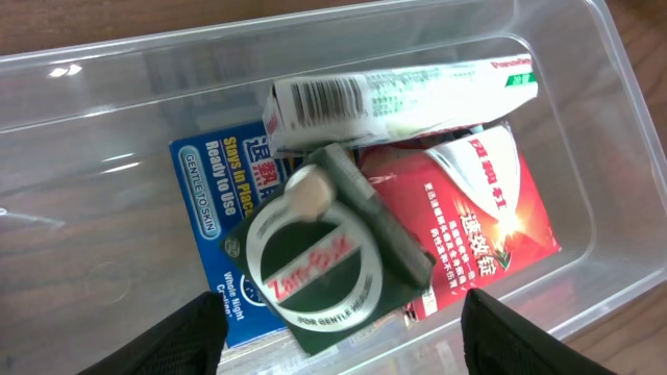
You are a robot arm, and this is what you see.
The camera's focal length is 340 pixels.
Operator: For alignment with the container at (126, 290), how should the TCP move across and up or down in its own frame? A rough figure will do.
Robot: 11 cm left; 5 cm down.
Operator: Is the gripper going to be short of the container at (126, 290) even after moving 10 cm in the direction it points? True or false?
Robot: False.
